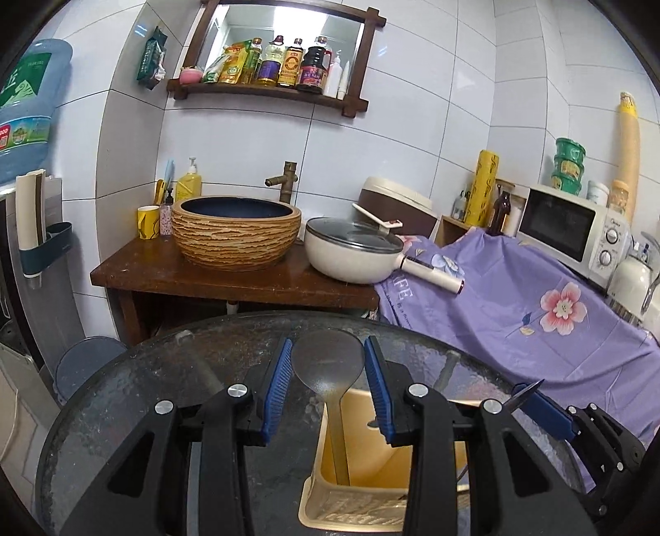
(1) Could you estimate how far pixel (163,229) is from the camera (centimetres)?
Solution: Its depth is about 74.0 centimetres.
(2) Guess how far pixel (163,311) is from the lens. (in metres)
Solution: Its depth is about 0.758 metres.
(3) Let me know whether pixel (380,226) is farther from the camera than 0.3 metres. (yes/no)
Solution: Yes
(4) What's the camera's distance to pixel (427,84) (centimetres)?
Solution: Depth: 82.5 centimetres.
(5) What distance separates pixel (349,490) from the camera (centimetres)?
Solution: Roughly 9.0 centimetres from the viewpoint.
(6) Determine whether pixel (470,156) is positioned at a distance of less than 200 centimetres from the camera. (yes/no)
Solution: Yes
